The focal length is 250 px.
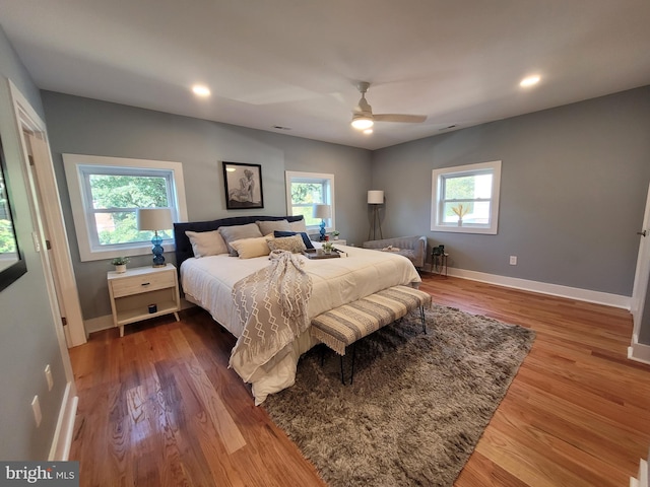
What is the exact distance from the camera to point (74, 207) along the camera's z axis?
8.59 feet

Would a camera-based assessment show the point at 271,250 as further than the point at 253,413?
Yes

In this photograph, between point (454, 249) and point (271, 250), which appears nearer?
point (271, 250)

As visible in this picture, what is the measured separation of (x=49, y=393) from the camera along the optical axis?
1378 millimetres

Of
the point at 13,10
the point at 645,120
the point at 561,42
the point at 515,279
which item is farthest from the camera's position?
the point at 515,279

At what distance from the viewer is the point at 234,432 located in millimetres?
1499

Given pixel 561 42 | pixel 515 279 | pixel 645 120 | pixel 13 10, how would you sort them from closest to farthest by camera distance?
pixel 13 10, pixel 561 42, pixel 645 120, pixel 515 279

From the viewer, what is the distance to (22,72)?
6.31ft

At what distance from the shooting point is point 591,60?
2.11 metres

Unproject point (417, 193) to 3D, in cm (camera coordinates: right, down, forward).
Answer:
(173, -94, 474)

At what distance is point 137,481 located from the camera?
1.24 m

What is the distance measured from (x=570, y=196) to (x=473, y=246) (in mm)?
1311

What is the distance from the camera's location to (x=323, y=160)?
467 centimetres

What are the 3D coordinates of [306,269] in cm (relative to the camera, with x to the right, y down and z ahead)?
(-17, 24, 235)

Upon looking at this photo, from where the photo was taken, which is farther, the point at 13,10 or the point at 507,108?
the point at 507,108

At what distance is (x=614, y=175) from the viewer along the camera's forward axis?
9.55 ft

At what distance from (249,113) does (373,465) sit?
3.49 m

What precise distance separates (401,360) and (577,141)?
3429 mm

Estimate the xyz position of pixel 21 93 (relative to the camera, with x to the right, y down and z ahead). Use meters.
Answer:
(-2.12, -1.05, 1.78)

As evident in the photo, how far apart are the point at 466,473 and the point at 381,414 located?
19.1 inches

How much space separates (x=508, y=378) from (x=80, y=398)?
3069 mm

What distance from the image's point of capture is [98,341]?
102 inches

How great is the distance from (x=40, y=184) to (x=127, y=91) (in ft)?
3.80
